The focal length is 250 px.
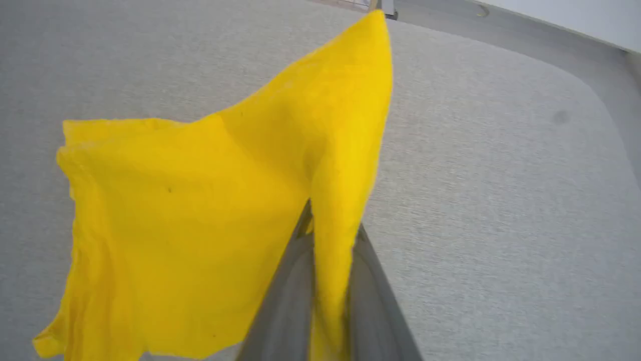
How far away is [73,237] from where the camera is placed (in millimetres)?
154

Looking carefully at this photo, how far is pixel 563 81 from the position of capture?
1.067 feet

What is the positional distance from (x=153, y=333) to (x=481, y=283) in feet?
0.77

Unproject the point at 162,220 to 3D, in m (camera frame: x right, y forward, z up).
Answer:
(-0.104, 0.160, -0.026)

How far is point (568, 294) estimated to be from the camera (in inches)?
7.91

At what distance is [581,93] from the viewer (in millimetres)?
323

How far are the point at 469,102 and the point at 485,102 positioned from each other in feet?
0.07

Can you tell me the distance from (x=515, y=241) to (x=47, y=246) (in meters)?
0.36

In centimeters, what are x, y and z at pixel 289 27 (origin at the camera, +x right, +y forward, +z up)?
(-3.4, 27.3, 16.9)

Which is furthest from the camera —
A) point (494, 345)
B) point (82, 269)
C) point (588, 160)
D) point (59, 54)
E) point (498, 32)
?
point (498, 32)

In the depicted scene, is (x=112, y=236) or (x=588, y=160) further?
(x=588, y=160)

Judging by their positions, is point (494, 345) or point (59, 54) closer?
point (494, 345)

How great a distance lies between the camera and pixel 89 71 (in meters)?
0.21

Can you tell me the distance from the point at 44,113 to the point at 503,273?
1.321 ft

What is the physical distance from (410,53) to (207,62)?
0.22 m

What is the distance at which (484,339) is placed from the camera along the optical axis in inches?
7.20

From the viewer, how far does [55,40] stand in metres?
0.22

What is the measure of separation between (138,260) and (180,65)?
0.575ft

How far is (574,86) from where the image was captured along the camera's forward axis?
32.7 centimetres

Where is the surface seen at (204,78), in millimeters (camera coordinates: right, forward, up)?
(-107, 226, 93)

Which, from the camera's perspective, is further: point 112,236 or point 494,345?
point 494,345

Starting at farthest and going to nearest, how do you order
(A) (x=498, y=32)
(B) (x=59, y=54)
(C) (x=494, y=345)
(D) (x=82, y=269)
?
(A) (x=498, y=32) > (B) (x=59, y=54) > (C) (x=494, y=345) > (D) (x=82, y=269)

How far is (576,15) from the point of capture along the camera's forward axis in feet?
2.73
